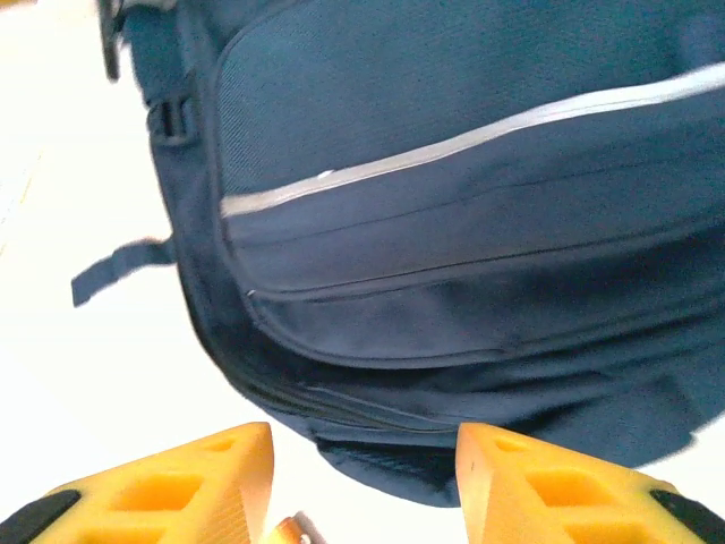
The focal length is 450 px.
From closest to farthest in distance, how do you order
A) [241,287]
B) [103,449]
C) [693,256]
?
[693,256], [241,287], [103,449]

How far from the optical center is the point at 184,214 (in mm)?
263

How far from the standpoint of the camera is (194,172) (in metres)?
0.263

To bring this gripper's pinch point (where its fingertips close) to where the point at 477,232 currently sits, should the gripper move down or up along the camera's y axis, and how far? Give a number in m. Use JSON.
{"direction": "up", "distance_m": 0.052}

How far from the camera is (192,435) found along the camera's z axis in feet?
0.944

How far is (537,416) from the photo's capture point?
0.560 feet

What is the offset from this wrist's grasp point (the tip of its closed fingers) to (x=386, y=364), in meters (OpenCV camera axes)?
(0.010, 0.002, 0.095)

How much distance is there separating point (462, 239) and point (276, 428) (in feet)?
0.547

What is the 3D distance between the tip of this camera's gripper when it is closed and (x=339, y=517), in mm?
181

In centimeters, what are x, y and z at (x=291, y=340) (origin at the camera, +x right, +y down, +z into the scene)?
(-3.4, 3.0, 21.3)

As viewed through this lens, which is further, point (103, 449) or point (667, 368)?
point (103, 449)

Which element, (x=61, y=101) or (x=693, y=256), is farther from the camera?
(x=61, y=101)

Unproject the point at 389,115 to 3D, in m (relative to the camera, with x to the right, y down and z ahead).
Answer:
(0.012, -0.072, 0.197)

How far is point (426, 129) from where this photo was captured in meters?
0.189

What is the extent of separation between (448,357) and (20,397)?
0.356m

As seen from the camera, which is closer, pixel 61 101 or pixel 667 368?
pixel 667 368

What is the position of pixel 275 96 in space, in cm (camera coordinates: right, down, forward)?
(-4.3, -9.0, 22.1)

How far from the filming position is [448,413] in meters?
0.177

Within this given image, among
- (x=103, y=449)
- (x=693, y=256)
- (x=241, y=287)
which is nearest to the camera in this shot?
(x=693, y=256)

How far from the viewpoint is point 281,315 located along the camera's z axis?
21.4cm

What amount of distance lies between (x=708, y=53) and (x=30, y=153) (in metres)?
0.485

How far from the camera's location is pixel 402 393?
18.6 cm

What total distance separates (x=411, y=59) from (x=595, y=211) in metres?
0.105

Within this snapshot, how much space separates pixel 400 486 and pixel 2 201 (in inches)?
17.00

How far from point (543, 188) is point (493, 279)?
0.126ft

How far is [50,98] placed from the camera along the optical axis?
0.398 meters

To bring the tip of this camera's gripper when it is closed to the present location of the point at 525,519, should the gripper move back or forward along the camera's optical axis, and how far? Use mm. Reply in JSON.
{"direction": "back", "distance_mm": 35}
